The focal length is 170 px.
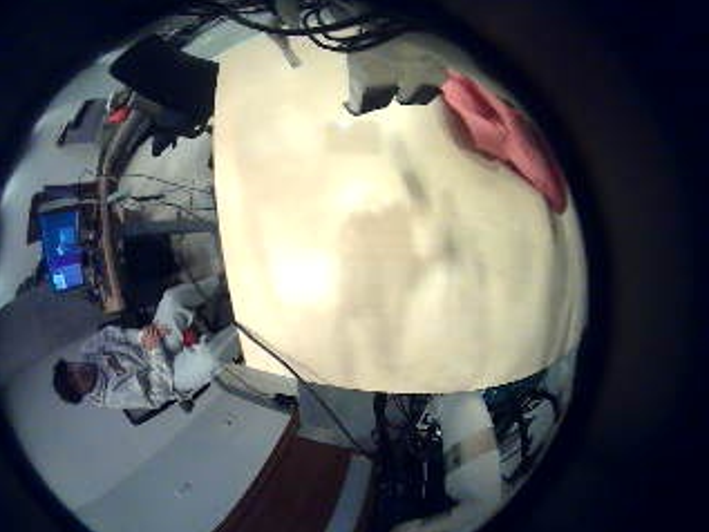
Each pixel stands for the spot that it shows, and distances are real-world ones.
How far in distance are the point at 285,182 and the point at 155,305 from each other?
1.89 meters

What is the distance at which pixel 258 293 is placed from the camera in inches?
8.57

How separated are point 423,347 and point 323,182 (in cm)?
24.4

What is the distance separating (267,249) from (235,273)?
0.240ft

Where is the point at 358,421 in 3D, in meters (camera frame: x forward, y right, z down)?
(0.429, 0.064, 0.502)

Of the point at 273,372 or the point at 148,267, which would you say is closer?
the point at 273,372

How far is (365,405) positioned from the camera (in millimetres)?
418

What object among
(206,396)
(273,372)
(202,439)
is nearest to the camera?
(273,372)

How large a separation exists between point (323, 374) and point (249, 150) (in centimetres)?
36.3

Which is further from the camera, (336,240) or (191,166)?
(191,166)

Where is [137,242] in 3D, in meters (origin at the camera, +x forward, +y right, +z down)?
(0.642, -1.807, -0.345)

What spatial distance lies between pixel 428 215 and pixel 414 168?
55mm

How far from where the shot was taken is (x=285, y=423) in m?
0.98

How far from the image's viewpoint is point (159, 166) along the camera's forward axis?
82.4 cm

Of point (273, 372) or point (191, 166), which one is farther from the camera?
point (191, 166)

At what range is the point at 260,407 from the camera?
3.515 feet

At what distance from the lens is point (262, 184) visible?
194 mm

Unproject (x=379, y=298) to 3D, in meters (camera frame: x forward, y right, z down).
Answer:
(0.210, 0.031, 0.038)

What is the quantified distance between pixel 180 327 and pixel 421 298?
104.7cm

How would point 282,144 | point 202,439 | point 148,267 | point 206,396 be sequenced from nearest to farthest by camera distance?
point 282,144, point 202,439, point 148,267, point 206,396

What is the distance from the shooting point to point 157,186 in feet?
2.82

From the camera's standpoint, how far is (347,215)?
198 mm

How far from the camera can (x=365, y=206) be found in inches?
7.72
